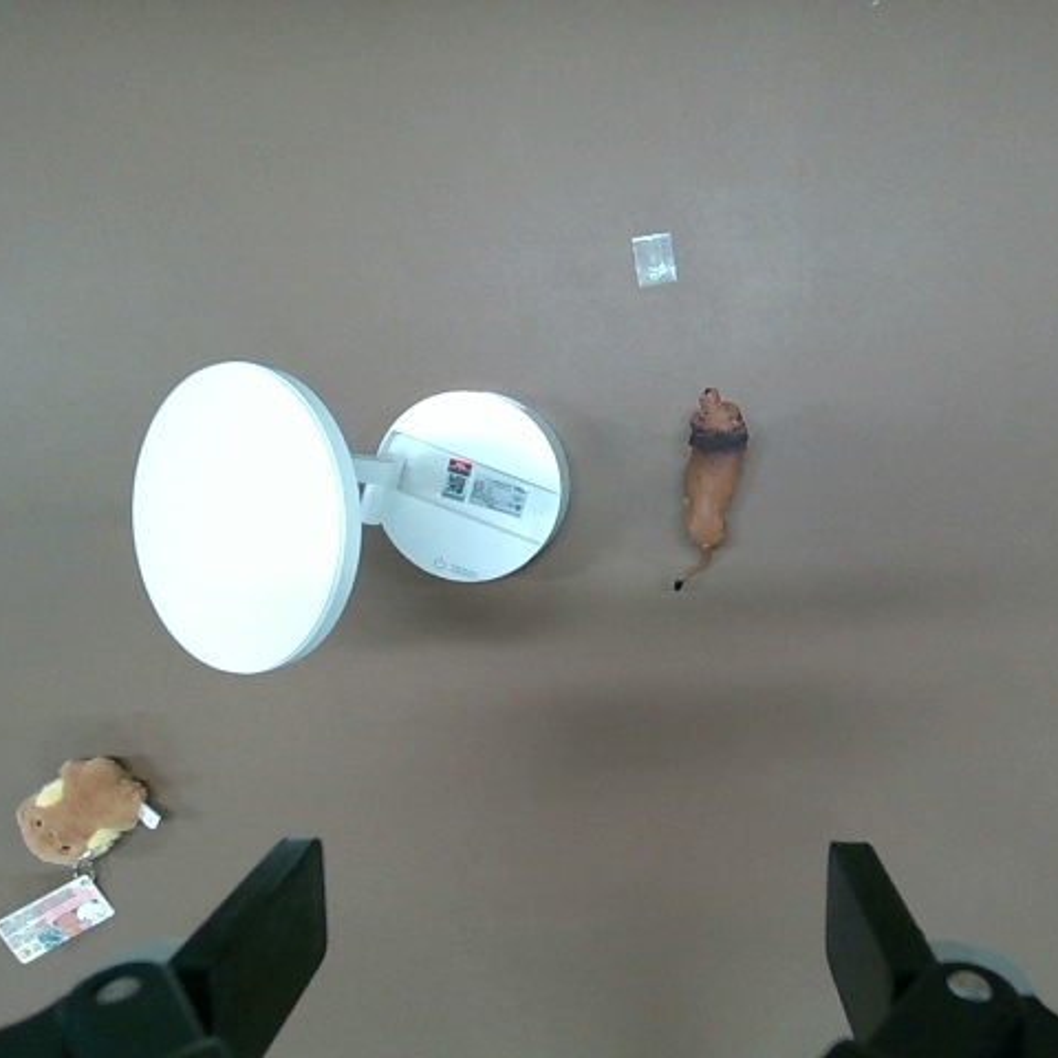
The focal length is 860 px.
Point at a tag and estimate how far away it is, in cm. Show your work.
Location: (56, 918)
Opposite edges: (6, 945), (99, 894)
Size in the image = √((99 − 6)² + (945 − 894)²) = 106 px
Real size ≈ 8.2 cm
Depth = focal length × real size / size in the image = 860 × 8.2 / 106 = 66.5 cm
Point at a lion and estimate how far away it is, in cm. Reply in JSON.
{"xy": [717, 481], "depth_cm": 49.3}
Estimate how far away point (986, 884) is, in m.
0.57
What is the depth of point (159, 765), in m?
0.60
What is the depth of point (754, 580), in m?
0.55
